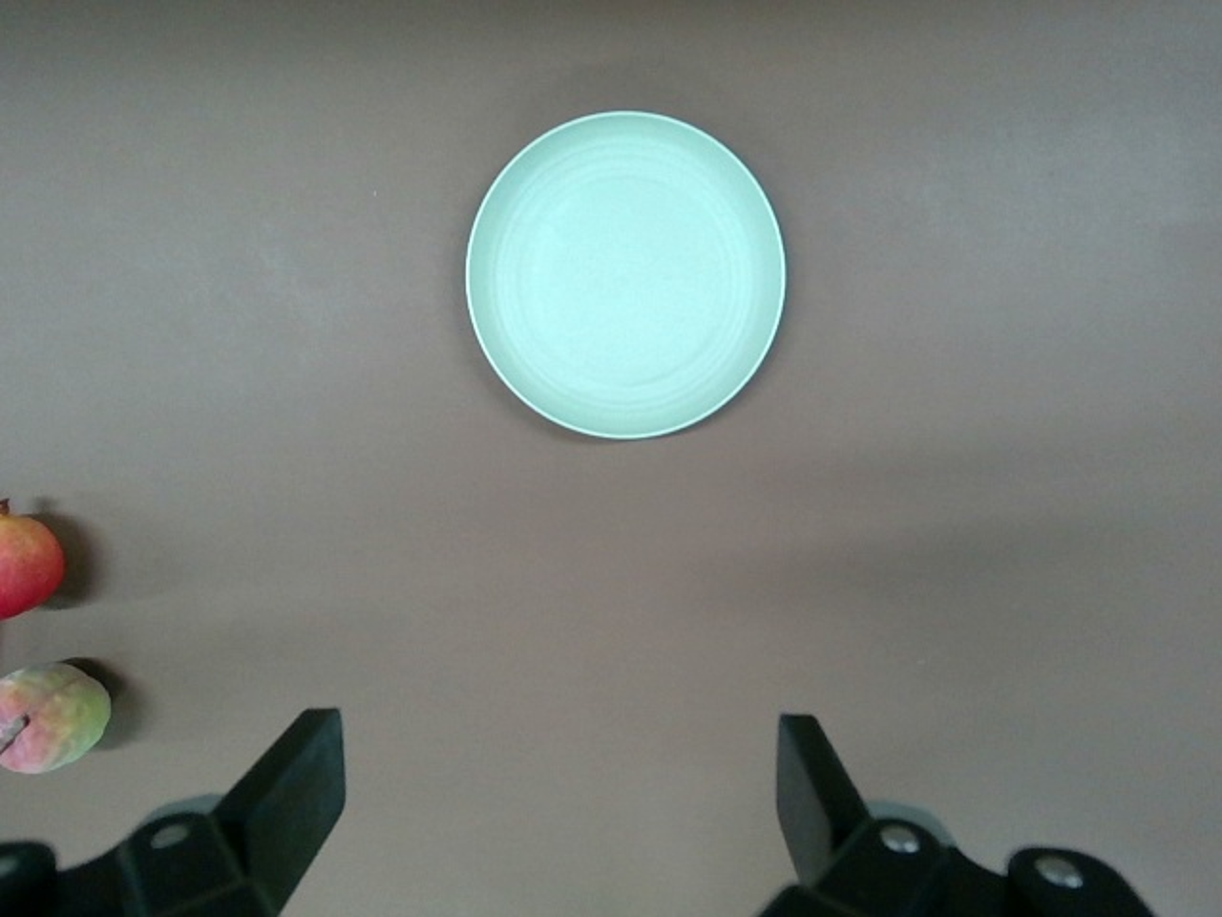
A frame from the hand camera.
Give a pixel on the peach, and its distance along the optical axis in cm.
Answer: (x=48, y=717), 53.3cm
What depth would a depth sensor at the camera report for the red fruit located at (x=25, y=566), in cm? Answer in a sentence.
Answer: Its depth is about 52.5cm.
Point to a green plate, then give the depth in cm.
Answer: (x=625, y=276), 54.4cm
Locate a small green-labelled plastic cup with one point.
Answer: No small green-labelled plastic cup in view, so I can't say.
